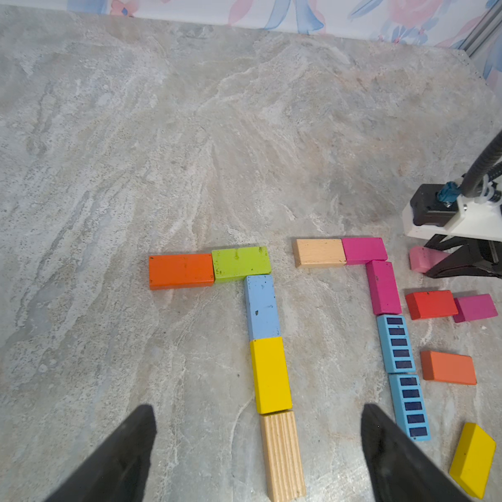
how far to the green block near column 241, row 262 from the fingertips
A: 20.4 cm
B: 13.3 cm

A: 20.4 cm

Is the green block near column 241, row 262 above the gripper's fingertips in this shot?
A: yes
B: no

A: yes

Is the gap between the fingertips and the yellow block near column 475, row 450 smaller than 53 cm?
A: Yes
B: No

A: Yes

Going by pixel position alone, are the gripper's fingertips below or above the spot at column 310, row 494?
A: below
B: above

B: above

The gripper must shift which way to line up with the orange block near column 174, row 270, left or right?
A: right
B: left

B: left

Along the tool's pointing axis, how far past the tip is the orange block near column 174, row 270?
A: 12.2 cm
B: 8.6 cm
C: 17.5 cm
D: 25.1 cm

C: 17.5 cm

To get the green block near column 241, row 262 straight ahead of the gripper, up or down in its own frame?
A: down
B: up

A: down

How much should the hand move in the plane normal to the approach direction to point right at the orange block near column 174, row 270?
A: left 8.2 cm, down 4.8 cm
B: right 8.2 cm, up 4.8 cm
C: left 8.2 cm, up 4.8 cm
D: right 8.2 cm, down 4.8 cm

A: left 8.2 cm, down 4.8 cm

